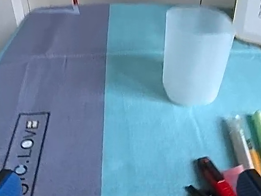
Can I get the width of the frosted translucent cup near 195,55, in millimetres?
69 mm
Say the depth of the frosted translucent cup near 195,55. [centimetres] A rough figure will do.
25 cm
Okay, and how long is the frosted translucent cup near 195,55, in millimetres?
114 mm
